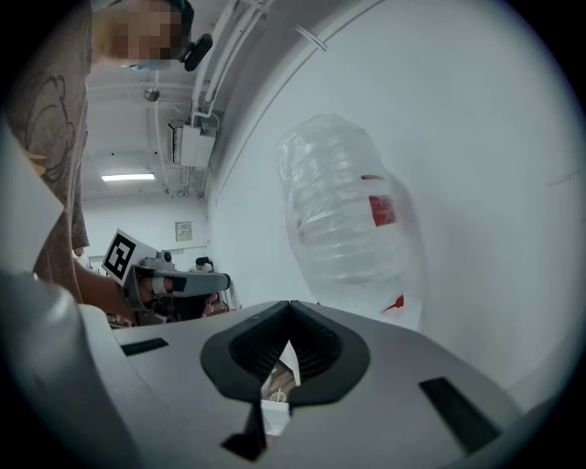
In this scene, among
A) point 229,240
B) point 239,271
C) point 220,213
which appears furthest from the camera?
point 220,213

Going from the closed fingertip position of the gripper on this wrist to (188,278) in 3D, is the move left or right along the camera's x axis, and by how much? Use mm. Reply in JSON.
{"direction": "left", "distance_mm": 129}

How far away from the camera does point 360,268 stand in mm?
235

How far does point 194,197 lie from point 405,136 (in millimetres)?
4723

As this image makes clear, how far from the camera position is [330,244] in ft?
0.869

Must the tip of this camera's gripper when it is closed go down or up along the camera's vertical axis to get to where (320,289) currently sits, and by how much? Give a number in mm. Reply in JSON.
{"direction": "down", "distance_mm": 83}

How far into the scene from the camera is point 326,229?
27.0 cm

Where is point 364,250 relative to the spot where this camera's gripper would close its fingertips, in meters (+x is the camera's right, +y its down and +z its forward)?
(0.136, -0.020, 0.125)

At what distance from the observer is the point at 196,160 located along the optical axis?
208.3 cm

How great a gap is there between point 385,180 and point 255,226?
3.301ft

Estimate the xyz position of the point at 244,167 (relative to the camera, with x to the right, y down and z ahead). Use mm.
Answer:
(-476, -639, 1249)

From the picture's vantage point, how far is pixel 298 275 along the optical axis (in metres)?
0.726

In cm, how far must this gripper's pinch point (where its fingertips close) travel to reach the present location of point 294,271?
67.1

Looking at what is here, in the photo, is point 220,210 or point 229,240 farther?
point 220,210

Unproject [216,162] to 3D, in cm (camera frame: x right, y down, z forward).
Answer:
(-151.6, -137.3, 236.3)

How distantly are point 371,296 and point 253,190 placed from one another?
111.2cm

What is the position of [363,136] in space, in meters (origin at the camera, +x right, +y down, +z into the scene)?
(0.166, -0.225, 0.266)

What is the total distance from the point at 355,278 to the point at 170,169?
3900 mm

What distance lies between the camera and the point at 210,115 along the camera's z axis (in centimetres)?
128.7

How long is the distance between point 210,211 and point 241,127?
2429 mm

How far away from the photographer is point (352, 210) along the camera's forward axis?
24.1 centimetres

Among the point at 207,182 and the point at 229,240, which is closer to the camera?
the point at 229,240

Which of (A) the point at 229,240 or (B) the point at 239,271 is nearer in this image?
(B) the point at 239,271

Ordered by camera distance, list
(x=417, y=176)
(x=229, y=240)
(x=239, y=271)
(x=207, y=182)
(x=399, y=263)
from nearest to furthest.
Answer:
1. (x=399, y=263)
2. (x=417, y=176)
3. (x=239, y=271)
4. (x=229, y=240)
5. (x=207, y=182)

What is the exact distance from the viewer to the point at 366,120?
389mm

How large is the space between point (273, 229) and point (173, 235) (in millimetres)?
3860

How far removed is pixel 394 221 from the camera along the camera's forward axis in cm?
23.8
